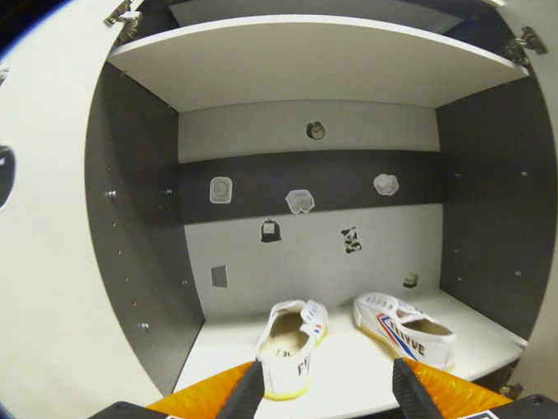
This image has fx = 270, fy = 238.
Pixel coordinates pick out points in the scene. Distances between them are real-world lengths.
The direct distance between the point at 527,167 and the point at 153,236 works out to 20 inches.
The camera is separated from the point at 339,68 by 12 inches.
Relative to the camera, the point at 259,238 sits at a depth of 18 inches.
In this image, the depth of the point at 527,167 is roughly 9 inches.
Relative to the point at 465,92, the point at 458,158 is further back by 2 inches.
